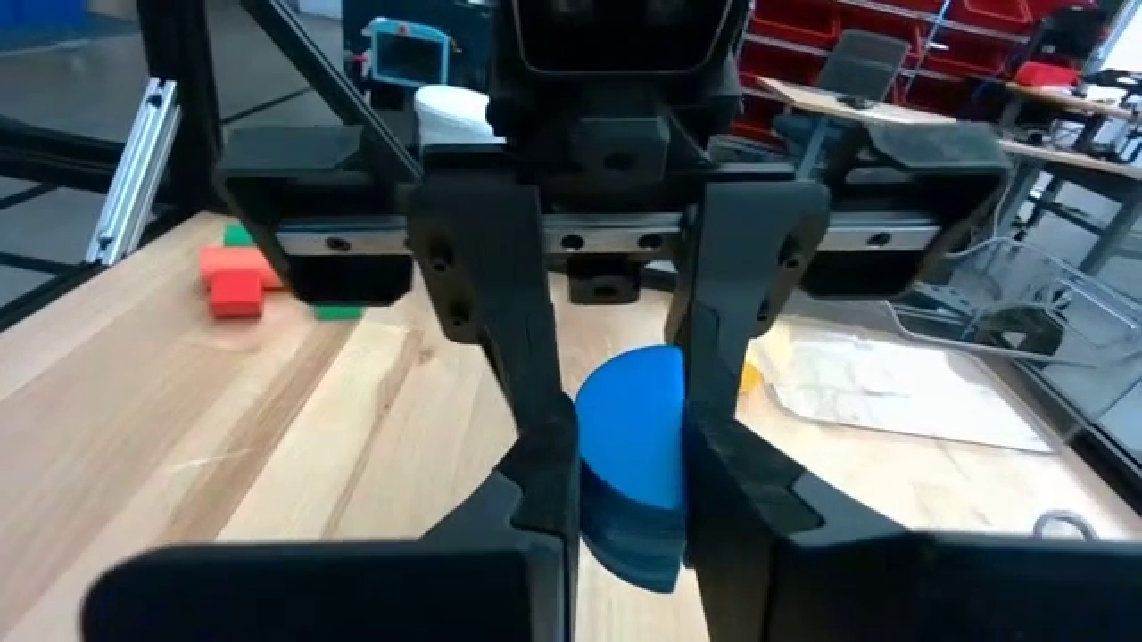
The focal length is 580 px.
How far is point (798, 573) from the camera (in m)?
0.060
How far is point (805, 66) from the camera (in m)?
3.314
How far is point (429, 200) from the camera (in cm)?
12.8
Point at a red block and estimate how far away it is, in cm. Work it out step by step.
Location: (236, 286)
Edge pixels: (236, 271), (236, 316)
Span in the image = 316 − 271 = 45 px
Actual span ≈ 3.0 cm
Distance from the camera = focal length × actual span / span in the image = 580 × 3.0 / 45 = 38.7 cm
